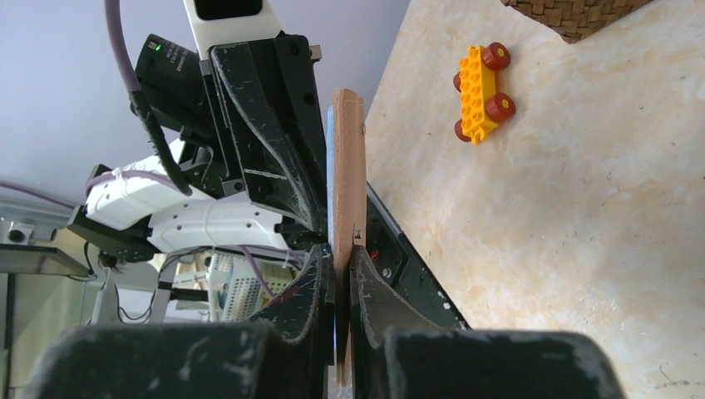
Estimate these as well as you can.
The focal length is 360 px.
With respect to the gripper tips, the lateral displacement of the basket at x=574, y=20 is 18 cm right.
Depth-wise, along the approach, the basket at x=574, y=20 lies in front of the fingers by 21 cm.
